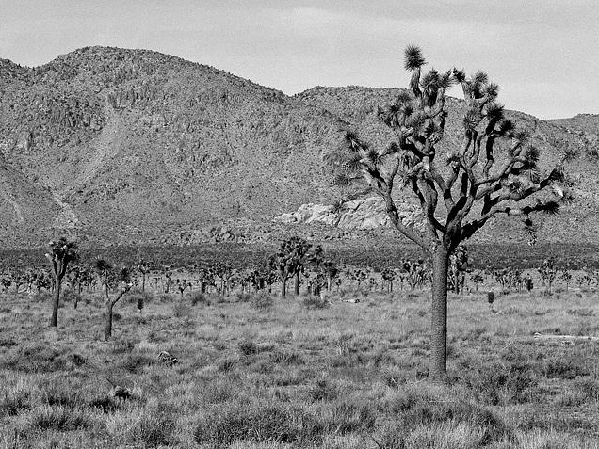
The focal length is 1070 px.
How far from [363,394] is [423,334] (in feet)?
60.4

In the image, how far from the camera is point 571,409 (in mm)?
18862

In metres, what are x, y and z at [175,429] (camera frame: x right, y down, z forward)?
(-1.77, 2.98, 15.93)

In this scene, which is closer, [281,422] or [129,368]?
[281,422]

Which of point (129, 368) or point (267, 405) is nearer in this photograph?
point (267, 405)

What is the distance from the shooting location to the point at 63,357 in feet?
101

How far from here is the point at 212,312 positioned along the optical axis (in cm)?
5758

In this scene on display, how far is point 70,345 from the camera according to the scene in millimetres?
36049

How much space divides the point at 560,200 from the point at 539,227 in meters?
3.22

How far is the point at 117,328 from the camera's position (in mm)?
46478

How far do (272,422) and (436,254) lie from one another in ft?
33.0

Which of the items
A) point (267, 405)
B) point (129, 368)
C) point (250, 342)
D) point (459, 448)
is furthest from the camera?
point (250, 342)

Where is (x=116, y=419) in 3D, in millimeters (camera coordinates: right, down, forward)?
(-2739, 2957, 16770)

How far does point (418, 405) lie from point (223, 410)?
336cm

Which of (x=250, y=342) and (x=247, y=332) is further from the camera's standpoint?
(x=247, y=332)

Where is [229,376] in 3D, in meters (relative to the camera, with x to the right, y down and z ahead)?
(-1.52, 3.39, 24.22)

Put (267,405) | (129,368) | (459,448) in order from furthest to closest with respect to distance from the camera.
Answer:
(129,368) → (267,405) → (459,448)

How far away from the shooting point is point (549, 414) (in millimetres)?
18011

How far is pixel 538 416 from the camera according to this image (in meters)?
17.6

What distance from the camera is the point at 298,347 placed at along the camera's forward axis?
3323 cm

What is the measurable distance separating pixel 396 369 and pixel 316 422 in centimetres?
971

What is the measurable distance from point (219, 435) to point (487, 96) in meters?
11.8

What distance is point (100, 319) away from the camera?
175ft
